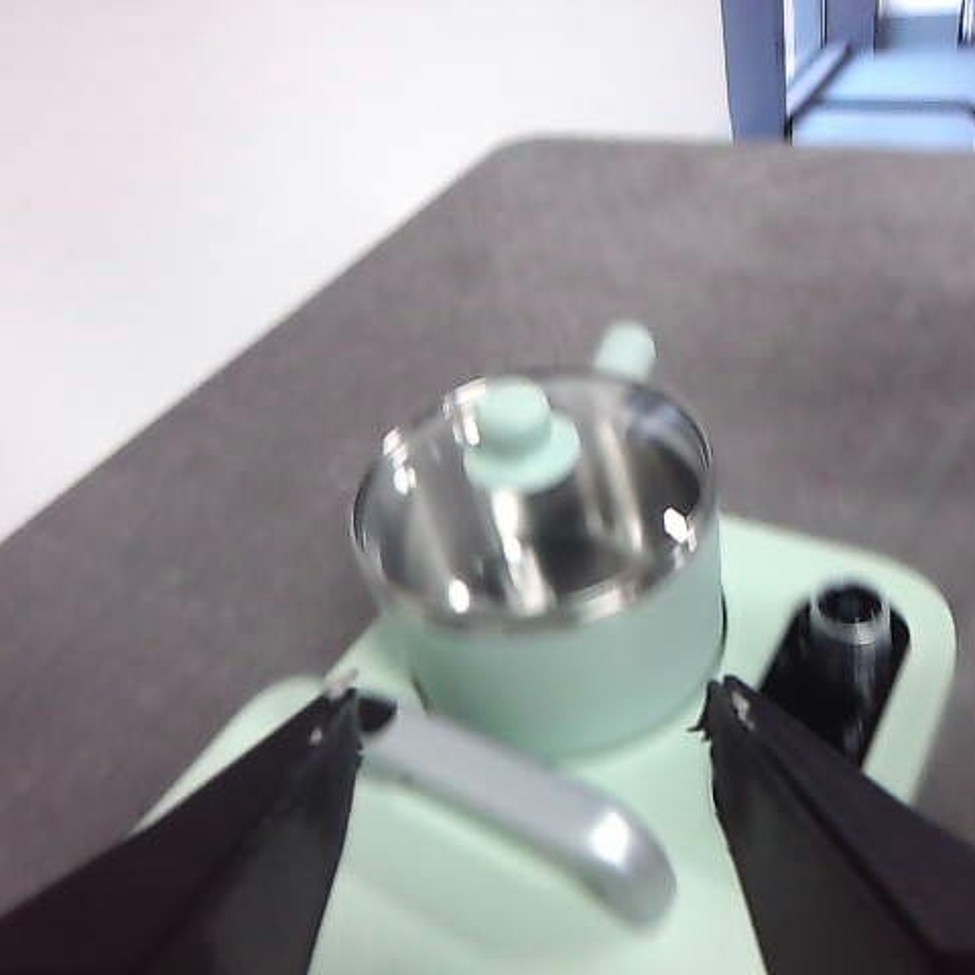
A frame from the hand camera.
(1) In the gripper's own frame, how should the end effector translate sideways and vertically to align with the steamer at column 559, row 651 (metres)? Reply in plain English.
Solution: It's 0.009 meters right and 0.107 meters down.
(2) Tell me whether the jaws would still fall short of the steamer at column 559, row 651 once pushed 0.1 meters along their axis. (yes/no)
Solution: Yes.
